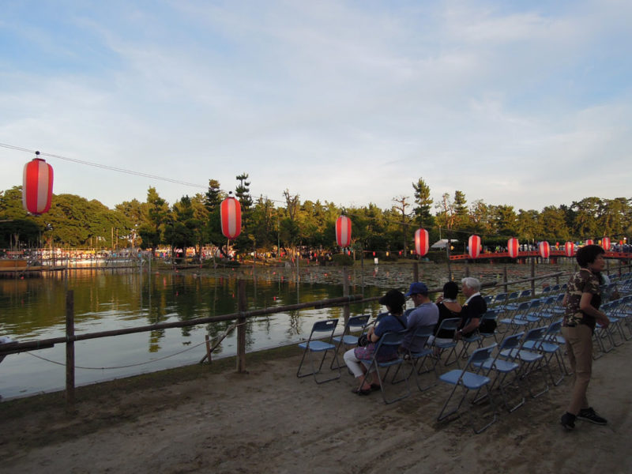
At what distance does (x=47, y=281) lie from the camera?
85.7 ft

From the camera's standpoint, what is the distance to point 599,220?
2346 inches

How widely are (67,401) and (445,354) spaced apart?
5046 millimetres

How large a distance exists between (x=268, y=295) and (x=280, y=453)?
15.2 metres

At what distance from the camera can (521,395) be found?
411 centimetres

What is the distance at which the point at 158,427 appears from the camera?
11.5 feet

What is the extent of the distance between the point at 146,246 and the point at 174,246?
905cm

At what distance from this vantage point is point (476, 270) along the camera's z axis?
32250mm

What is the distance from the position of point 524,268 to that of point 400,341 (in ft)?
109

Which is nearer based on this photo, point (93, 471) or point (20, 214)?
point (93, 471)

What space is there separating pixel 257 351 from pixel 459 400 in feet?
10.8

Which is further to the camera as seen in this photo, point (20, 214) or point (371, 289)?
point (20, 214)

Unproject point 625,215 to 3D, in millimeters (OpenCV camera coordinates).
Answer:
(49721, -3493, 60875)

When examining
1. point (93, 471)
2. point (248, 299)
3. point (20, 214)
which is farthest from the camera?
point (20, 214)

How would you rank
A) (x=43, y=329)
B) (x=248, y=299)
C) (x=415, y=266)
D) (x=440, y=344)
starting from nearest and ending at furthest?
(x=440, y=344)
(x=415, y=266)
(x=43, y=329)
(x=248, y=299)

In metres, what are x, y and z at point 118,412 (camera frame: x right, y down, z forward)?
(-2.01, 1.79, 3.85)

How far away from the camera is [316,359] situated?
5.71 m

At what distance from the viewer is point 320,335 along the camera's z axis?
29.2 ft

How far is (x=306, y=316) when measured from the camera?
12.8m

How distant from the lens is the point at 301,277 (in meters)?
28.2

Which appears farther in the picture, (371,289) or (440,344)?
(371,289)

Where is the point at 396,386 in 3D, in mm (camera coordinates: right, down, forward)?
(955, 1782, 4508)

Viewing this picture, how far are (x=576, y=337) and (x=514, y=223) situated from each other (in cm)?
5092
